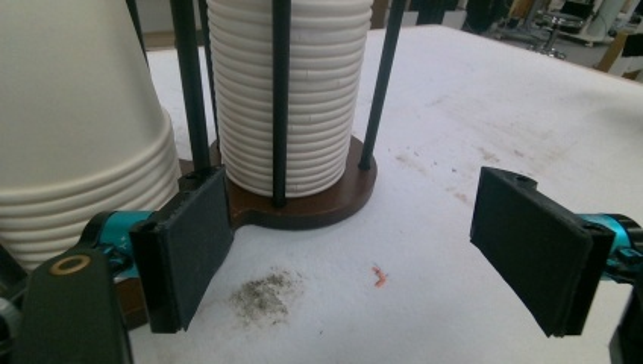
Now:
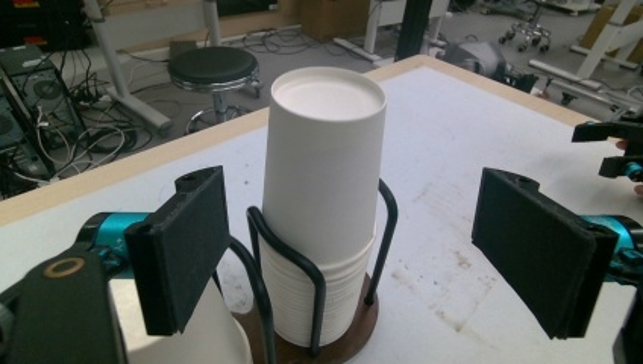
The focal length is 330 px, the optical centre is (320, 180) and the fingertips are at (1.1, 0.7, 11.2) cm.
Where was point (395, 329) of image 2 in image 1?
[398, 204]
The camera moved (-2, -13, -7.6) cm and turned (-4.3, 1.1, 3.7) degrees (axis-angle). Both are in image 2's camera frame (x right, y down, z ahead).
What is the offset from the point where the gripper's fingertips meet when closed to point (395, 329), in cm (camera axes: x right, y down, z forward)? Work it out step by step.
Same point in image 1: (398, 204)
Lens distortion: small
Corrected for the turn = (398, 204) rotated by (4.3, -1.1, -3.7) degrees = (392, 174)
Parallax in y = 174 − 329 = -155 px
Pixels from centre = 174 − 180 = -6 px
Depth = (focal length × move down − pixels from centre × move ahead) ÷ parallax = (330 × (-13) − (-6) × (-7.6)) ÷ (-155) = (-4290 − 45.6) ÷ (-155) = -4335.6 ÷ (-155) = 28.0 cm
Right of the camera ≈ 6.4 cm
Down from the camera ≈ 12.8 cm
From the fingertips = (right, down, depth) − fingertips = (6.4, 12.8, 28.0) − (1.1, 0.7, 11.2) = (5.3, 12.1, 16.8) cm
Would closing now pinch that exact spot? no
